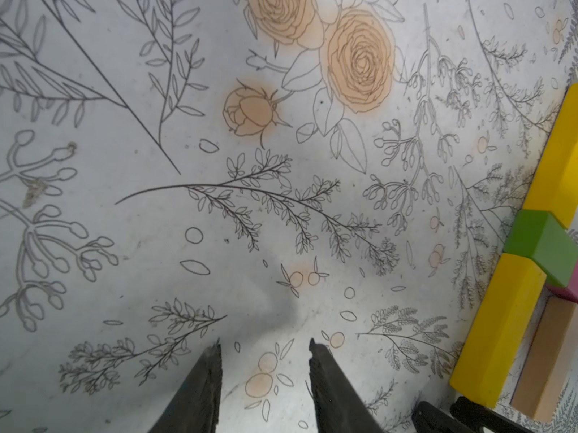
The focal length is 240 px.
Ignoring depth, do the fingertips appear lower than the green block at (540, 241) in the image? yes
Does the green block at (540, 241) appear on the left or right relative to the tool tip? right
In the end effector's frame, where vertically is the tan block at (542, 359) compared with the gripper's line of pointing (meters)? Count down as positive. 0.092
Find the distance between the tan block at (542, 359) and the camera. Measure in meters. 0.190
